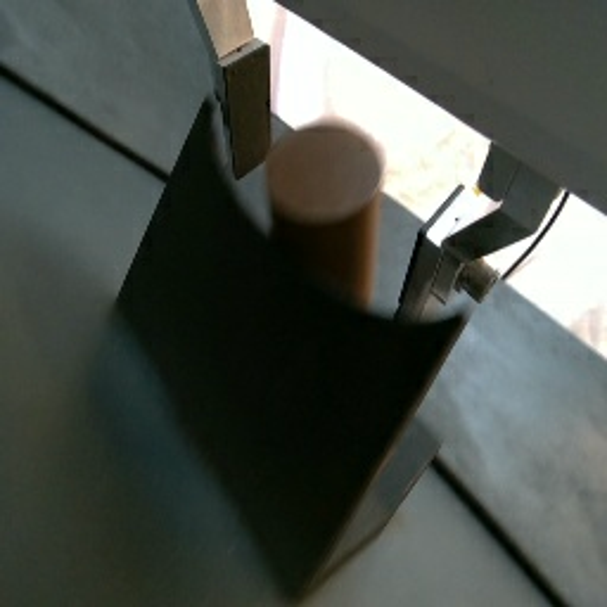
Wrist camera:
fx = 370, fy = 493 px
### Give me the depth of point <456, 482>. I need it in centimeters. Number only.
28.6

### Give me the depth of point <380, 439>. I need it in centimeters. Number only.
9.7

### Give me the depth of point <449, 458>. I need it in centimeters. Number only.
29.3

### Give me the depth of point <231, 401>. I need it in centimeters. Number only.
12.3

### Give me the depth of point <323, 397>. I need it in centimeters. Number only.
10.7

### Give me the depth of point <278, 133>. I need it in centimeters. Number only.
57.8

